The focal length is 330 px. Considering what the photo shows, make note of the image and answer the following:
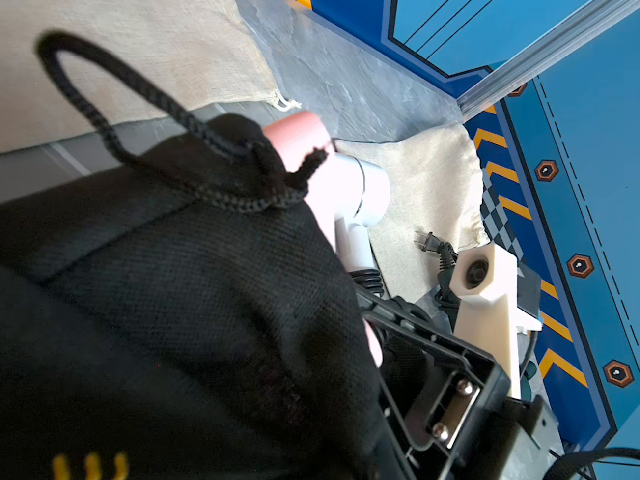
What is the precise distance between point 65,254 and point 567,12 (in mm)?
826

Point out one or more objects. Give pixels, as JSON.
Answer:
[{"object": "black pouch", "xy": [155, 294]}]

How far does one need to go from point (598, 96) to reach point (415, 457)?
0.758 m

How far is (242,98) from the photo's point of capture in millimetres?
338

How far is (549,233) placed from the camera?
2.105 ft

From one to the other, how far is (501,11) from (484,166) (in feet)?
0.987

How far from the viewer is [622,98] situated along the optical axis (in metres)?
0.550

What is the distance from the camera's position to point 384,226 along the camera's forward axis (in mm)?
425

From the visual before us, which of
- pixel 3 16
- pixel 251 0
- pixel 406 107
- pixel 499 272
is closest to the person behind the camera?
pixel 499 272

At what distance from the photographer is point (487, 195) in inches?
22.57

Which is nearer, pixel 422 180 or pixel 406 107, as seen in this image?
pixel 422 180

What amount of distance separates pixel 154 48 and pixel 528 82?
0.725m

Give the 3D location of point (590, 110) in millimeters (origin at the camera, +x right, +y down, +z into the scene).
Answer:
(532, -239, 589)

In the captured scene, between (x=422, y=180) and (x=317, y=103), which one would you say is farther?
(x=422, y=180)

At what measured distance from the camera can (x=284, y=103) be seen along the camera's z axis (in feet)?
1.222

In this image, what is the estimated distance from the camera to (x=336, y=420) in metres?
0.075

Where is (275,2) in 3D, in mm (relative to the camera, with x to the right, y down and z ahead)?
(-52, -277, 432)

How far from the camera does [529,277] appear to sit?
18.3cm
